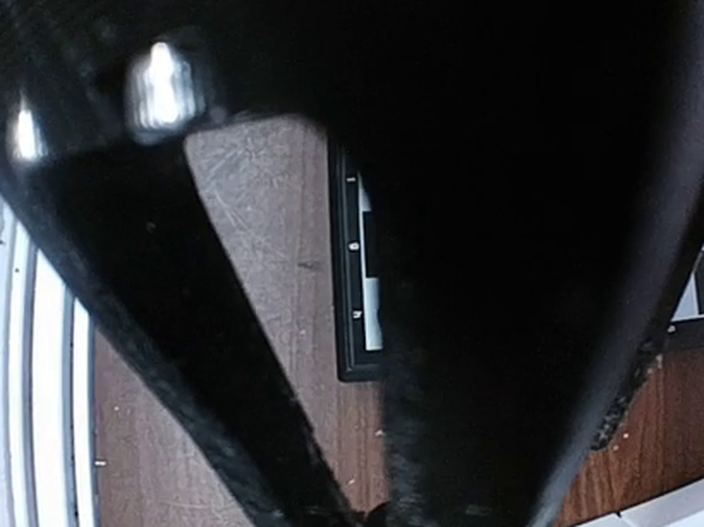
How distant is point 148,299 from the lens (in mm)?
50

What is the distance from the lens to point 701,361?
10.08 inches

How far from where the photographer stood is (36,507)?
28.4cm

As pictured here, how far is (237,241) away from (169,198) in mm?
249

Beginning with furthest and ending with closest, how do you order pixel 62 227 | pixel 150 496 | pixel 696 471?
pixel 150 496 → pixel 696 471 → pixel 62 227

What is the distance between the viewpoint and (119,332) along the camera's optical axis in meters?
0.050

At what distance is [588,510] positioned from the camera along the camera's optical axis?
0.252 metres

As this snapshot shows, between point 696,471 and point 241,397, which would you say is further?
point 696,471

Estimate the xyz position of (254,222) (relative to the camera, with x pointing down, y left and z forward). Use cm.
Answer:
(-2.1, 5.0, 29.6)

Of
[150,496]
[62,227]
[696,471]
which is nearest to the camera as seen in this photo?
[62,227]

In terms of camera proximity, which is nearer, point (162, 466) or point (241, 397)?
point (241, 397)

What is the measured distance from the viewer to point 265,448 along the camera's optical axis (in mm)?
54

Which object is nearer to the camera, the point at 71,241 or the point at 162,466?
the point at 71,241

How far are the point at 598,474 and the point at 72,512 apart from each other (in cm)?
27.9

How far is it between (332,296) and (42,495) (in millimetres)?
205

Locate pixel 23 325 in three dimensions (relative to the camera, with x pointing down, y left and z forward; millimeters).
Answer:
(38, 192, 303)

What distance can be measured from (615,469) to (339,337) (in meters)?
0.151

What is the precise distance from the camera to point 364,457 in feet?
0.885

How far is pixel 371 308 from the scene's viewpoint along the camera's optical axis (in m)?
0.265

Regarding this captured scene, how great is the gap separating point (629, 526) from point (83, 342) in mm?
291

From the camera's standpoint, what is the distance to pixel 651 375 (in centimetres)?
25.9

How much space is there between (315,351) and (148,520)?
0.131 meters

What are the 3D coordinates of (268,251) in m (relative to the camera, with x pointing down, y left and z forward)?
(-0.006, 0.042, 0.292)
